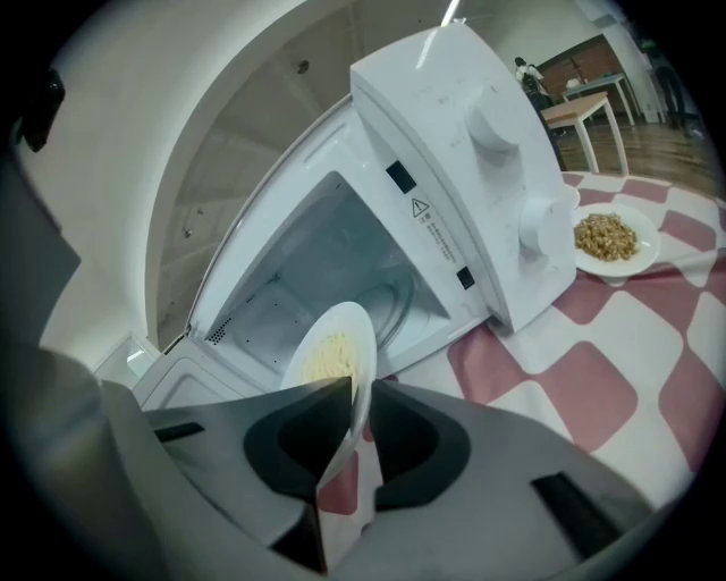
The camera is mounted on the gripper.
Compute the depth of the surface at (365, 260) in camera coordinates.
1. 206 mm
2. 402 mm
2.

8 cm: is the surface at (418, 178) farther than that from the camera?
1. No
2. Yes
2.

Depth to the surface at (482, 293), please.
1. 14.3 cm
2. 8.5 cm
1.

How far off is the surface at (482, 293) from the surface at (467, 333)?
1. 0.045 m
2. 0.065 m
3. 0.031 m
2.

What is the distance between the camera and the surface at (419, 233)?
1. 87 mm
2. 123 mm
2.

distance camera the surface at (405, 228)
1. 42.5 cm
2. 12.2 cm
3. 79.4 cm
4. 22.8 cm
2.

